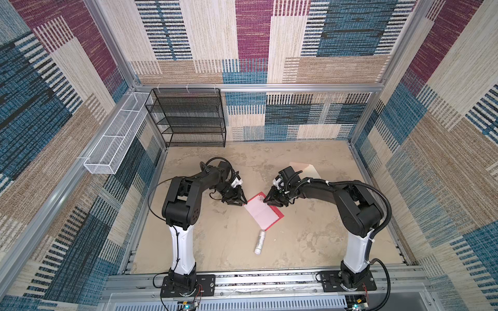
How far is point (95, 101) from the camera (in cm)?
72.9
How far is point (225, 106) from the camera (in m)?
1.07
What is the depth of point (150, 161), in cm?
111.4
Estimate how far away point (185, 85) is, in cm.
93.7
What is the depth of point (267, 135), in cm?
124.2
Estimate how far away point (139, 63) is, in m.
0.87
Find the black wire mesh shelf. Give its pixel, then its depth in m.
(185, 117), 1.117 m
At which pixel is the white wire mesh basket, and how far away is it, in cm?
(105, 157), 71.3 cm
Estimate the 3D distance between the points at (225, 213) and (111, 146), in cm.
54.7
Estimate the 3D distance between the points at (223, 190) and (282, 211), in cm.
30.0
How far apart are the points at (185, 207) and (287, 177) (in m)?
0.43
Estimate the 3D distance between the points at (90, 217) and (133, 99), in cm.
53.2
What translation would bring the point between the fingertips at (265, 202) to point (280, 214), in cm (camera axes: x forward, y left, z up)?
-1.8, -6.8, -5.3
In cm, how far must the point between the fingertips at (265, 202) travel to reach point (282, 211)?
9.0
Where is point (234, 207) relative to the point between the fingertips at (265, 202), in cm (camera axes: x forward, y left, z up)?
0.5, 15.4, -2.5
